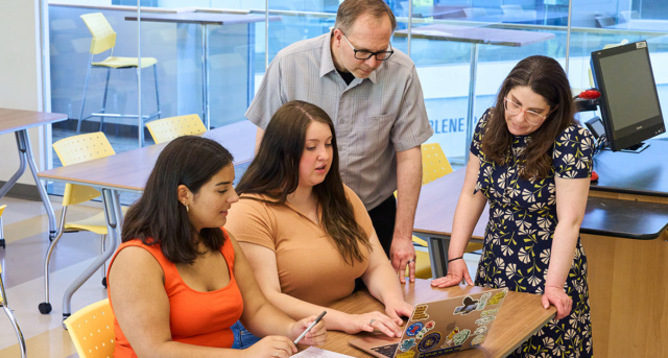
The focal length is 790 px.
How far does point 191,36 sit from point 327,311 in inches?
169

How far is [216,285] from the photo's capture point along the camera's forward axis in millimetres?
2018

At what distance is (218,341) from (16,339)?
2361 mm

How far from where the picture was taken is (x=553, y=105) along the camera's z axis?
2.23m

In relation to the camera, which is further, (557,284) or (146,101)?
(146,101)

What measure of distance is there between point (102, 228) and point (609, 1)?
3.29m

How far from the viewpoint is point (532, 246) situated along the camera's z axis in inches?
92.9

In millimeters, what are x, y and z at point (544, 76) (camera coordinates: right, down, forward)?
(584, -284, 2191)

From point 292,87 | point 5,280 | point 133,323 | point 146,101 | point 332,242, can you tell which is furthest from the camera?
point 146,101

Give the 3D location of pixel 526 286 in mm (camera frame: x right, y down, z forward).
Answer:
(585, 326, 2395)

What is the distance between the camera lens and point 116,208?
418 centimetres

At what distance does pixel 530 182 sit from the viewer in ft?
7.48

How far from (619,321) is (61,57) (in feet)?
16.1

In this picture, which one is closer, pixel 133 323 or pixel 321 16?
pixel 133 323

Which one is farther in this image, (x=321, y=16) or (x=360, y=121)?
(x=321, y=16)

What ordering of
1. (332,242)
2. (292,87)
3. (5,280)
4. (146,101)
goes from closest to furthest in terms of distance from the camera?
(332,242) → (292,87) → (5,280) → (146,101)

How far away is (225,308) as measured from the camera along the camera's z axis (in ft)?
6.53

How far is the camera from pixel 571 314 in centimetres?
238

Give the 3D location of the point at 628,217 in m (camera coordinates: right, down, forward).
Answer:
(1.09, 0.14, 2.91)

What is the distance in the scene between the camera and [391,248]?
2674 mm

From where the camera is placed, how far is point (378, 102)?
270cm

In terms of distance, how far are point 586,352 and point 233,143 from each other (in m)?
2.84

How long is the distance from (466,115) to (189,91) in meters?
2.14
